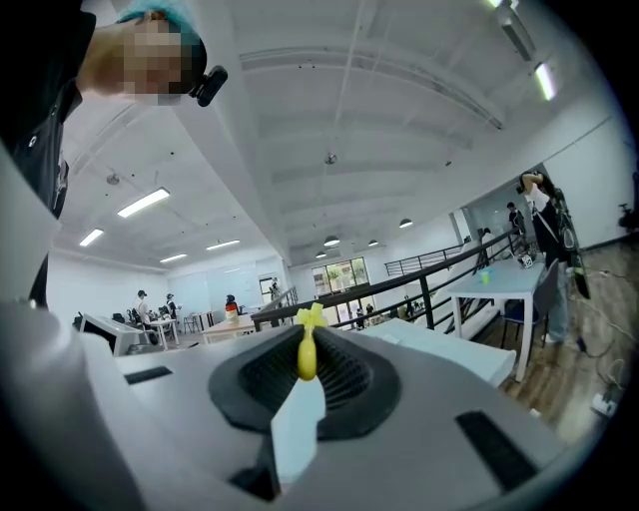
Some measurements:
Input: Which lies at the greater depth: pixel x=434, y=183 or pixel x=205, y=168? Answer in a sentence.
Output: Checking pixel x=434, y=183 against pixel x=205, y=168, the farther from the camera turns out to be pixel x=434, y=183.
Input: How far from the camera would you say pixel x=281, y=179 is? Answer in a sentence.
Output: Seen from the camera, pixel x=281, y=179 lies at a depth of 10.8 feet.
Input: Depth estimate for pixel x=221, y=305, please. Answer in a sentence.
Output: In camera coordinates, pixel x=221, y=305 has a depth of 15.1 feet.
Input: What is the depth value of pixel x=325, y=260? Answer in a sentence.
Output: Pixel x=325, y=260 is at a depth of 21.0 feet.
Input: Let me know the depth of pixel x=281, y=122. Answer in a sentence.
Output: The distance from the camera to pixel x=281, y=122 is 6.2 feet.
